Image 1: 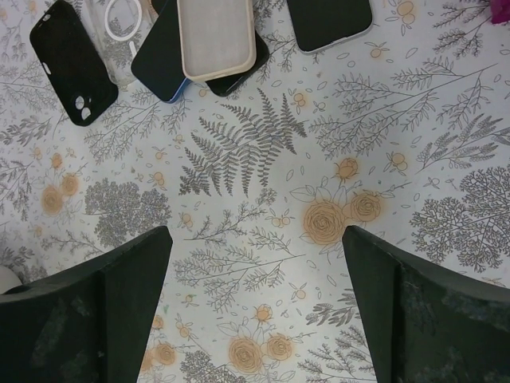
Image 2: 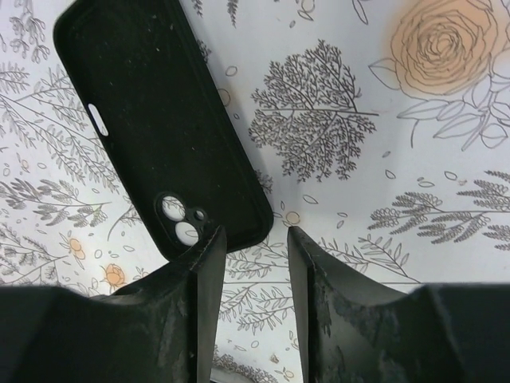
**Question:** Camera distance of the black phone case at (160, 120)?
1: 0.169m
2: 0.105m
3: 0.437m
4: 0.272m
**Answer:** 1: 0.169m

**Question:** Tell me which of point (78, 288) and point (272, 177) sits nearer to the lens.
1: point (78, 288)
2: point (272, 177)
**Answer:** 2: point (272, 177)

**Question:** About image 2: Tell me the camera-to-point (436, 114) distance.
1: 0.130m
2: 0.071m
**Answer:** 1: 0.130m

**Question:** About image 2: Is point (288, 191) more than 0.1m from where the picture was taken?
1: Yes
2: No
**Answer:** 1: Yes

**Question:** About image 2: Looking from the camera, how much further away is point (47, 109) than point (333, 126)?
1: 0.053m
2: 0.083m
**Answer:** 1: 0.053m

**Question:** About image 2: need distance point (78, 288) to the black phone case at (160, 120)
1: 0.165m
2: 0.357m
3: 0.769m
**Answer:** 1: 0.165m

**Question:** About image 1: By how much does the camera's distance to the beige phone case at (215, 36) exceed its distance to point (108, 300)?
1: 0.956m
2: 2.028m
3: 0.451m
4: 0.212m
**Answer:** 4: 0.212m

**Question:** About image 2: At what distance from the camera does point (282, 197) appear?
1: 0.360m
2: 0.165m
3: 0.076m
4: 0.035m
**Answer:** 2: 0.165m

